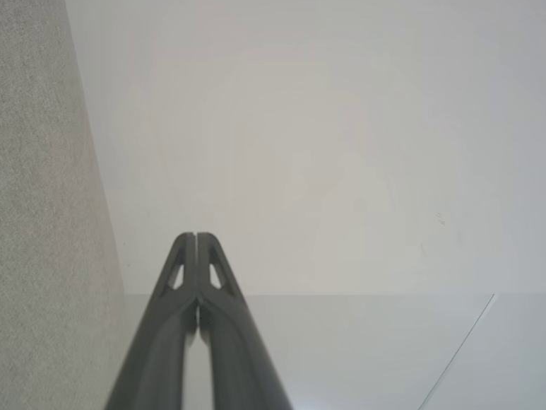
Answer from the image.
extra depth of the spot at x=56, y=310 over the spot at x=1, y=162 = 2.8 inches
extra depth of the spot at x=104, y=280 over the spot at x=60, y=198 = 4.4 inches
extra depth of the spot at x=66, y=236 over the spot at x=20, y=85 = 2.7 inches
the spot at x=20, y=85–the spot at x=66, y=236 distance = 5.1 inches
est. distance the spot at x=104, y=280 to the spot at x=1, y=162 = 8.8 inches
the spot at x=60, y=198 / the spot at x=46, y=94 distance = 3.4 inches
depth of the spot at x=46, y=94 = 9.5 inches
